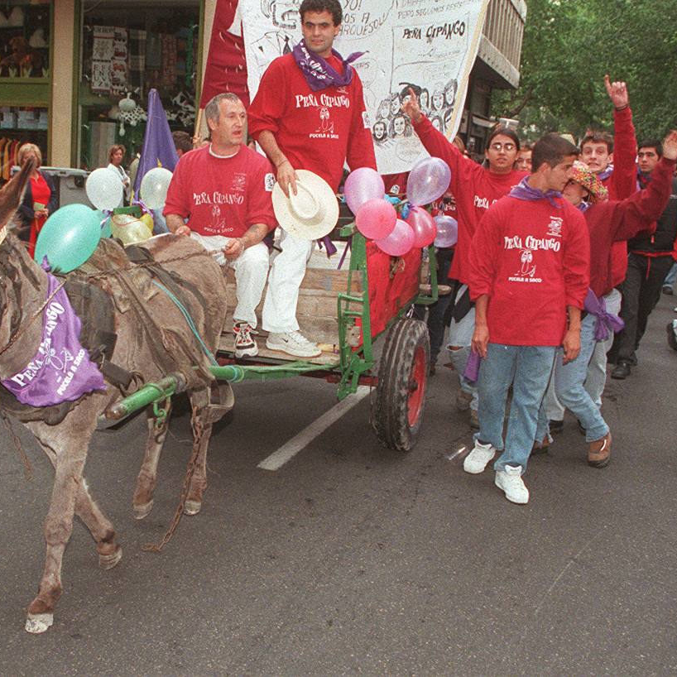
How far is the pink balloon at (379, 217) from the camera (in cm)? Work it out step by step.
Edge pixels: (354, 218), (398, 218)
Physical size ≈ 26.1 cm
Apparent size = 398 - 354 = 44 px
Focal length ≈ 730 px
Distance = focal length × physical size / apparent size = 730 × 26.1 / 44 = 433.0 cm
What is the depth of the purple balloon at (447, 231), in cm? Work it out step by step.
Edge pixels: (445, 215), (445, 248)
Physical size ≈ 29.2 cm
Apparent size = 248 - 215 = 33 px
Distance = focal length × physical size / apparent size = 730 × 29.2 / 33 = 645.9 cm
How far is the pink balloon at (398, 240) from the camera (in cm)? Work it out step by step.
Edge pixels: (410, 226), (385, 253)
Physical size ≈ 24.5 cm
Apparent size = √((410 - 385)² + (253 - 226)²) = 37 px
Distance = focal length × physical size / apparent size = 730 × 24.5 / 37 = 483.4 cm
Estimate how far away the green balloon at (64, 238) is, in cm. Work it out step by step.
Edge pixels: (87, 205), (53, 272)
Physical size ≈ 31.7 cm
Apparent size = √((87 - 53)² + (272 - 205)²) = 75 px
Distance = focal length × physical size / apparent size = 730 × 31.7 / 75 = 308.5 cm
